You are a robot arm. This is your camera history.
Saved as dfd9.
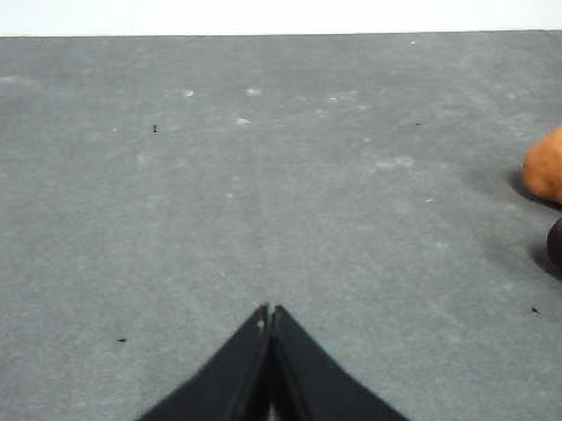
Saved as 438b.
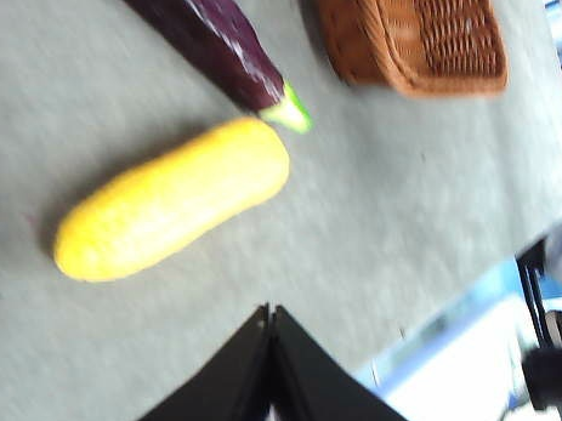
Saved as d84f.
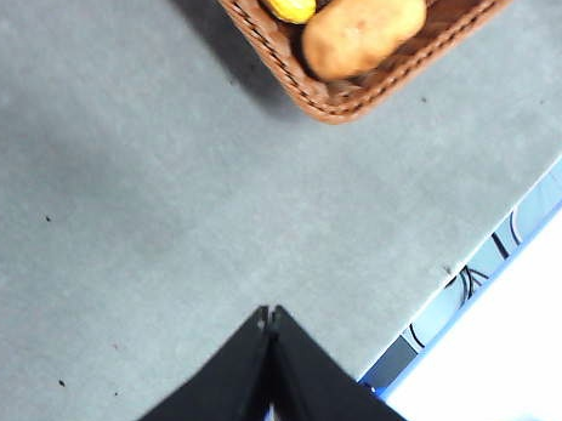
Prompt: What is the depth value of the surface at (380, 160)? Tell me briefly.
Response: Somewhere near 496 millimetres.

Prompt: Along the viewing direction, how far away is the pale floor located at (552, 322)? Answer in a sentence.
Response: I'd say 483 millimetres.

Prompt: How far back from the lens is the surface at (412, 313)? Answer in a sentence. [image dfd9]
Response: I'd say 293 millimetres.

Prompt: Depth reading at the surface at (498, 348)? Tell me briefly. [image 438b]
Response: 517 millimetres or so.

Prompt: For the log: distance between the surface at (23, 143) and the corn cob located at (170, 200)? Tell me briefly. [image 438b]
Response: Straight line: 64 millimetres.

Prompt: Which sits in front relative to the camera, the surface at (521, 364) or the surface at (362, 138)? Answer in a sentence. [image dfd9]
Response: That would be the surface at (521, 364).

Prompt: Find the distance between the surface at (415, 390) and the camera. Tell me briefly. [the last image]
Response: Somewhere near 446 millimetres.

